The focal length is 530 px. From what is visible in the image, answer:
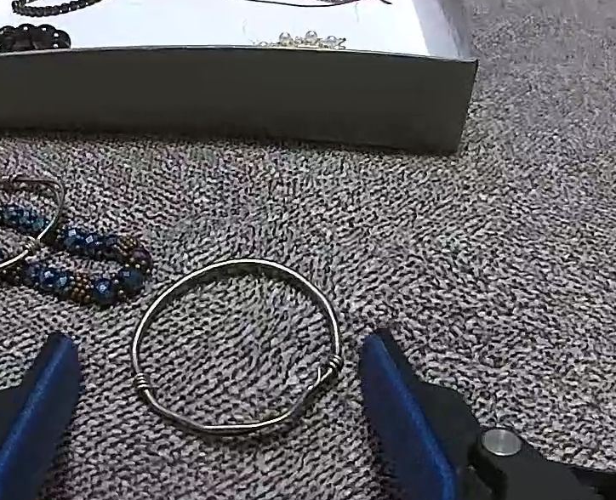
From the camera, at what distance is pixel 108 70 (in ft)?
0.522

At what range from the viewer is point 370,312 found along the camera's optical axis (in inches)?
5.17

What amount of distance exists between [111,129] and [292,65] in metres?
0.072

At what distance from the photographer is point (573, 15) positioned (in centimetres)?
28.2

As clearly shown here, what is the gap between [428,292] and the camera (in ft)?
0.445

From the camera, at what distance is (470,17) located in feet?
0.855

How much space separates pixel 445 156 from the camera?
0.175 m

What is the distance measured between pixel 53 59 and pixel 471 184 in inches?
5.79

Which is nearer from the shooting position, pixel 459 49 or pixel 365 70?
pixel 365 70

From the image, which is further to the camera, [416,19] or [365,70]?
[416,19]

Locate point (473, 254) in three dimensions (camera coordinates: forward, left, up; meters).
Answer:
(0.144, -0.047, -0.002)

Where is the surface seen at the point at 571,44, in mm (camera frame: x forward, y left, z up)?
(251, -152, 109)

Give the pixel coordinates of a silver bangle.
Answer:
[236,346]

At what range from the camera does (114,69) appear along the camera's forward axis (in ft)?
0.521

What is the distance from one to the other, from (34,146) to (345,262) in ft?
0.404

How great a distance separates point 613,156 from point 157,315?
178mm

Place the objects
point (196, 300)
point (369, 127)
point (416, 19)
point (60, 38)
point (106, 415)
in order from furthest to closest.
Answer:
point (416, 19) → point (60, 38) → point (369, 127) → point (196, 300) → point (106, 415)

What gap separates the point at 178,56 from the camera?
0.509ft
